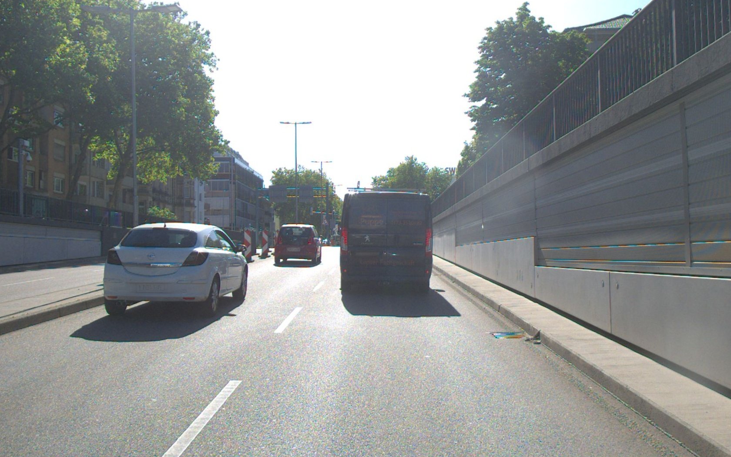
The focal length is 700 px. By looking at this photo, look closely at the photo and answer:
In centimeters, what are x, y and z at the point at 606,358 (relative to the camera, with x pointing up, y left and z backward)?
(-128, -250, -722)

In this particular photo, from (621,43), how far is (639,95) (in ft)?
6.12

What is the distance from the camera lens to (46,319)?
10.4 metres

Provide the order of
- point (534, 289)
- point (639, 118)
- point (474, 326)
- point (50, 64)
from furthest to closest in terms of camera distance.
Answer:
point (50, 64)
point (534, 289)
point (474, 326)
point (639, 118)

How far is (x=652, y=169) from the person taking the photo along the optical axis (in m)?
7.34

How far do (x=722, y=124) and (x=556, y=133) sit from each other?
6095mm

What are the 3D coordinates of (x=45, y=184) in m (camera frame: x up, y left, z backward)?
(3.52, 26.84, -59.87)

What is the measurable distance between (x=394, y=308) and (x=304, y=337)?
360 centimetres

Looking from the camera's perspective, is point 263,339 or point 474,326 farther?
point 474,326

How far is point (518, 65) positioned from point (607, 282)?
40453 mm

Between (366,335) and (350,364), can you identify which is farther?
(366,335)

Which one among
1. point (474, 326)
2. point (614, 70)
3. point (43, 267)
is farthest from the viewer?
point (43, 267)

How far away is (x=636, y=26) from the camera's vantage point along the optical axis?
8.28m

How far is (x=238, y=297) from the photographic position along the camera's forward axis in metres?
13.3

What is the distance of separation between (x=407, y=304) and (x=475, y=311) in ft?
5.19

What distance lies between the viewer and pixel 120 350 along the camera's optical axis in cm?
846

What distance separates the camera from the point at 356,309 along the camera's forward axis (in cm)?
1248

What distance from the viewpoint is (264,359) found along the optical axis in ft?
25.9

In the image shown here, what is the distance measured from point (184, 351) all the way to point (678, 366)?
538cm

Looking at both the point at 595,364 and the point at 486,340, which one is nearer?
the point at 595,364

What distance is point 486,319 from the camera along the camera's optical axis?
1135 cm

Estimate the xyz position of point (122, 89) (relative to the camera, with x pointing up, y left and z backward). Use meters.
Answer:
(8.65, 15.87, -46.38)

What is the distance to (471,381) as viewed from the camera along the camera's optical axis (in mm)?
6786
